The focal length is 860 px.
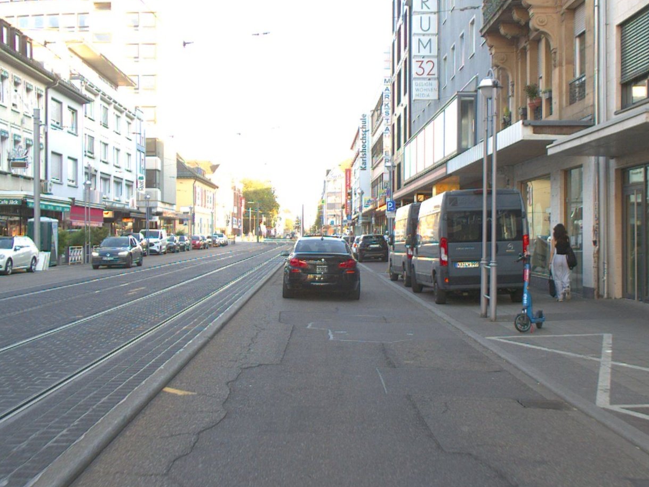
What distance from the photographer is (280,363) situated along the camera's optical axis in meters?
10.5

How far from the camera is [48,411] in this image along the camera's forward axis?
7.13 metres

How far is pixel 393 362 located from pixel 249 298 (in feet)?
31.4

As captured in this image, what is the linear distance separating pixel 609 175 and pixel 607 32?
10.2 ft

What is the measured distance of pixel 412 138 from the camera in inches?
1985

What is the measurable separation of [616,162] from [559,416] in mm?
12743

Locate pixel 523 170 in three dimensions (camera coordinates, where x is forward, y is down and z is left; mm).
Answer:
(27109, -2191, -6297)

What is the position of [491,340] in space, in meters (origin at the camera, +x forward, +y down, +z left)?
(13.36, 1.43, -2.59)

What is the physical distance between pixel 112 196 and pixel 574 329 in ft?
198

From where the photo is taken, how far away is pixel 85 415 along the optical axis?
6.93 m

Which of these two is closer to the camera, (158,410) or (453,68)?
(158,410)

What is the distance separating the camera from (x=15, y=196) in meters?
44.2

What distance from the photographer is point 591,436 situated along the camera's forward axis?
22.9ft

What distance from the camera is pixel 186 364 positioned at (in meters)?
9.87

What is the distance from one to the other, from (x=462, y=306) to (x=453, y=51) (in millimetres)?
24818

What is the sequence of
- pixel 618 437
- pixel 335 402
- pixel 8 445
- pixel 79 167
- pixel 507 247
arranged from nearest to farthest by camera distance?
1. pixel 8 445
2. pixel 618 437
3. pixel 335 402
4. pixel 507 247
5. pixel 79 167

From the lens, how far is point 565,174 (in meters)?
23.1

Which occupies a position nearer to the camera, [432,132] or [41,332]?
[41,332]

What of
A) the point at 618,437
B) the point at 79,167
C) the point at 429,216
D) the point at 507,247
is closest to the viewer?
the point at 618,437

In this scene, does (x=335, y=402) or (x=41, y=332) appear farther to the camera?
(x=41, y=332)

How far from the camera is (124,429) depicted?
663cm

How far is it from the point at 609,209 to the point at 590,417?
496 inches

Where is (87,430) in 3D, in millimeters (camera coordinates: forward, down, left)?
(6488, 1334, 1779)
